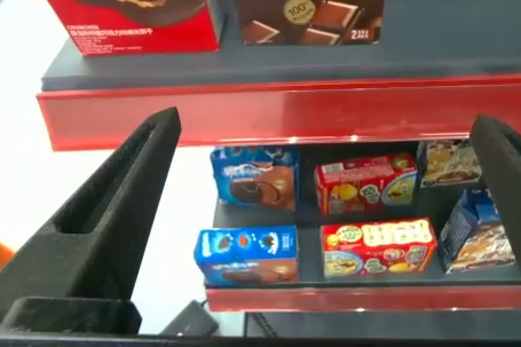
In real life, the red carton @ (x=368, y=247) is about 15 cm long.
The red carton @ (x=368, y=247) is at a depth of 48 cm.
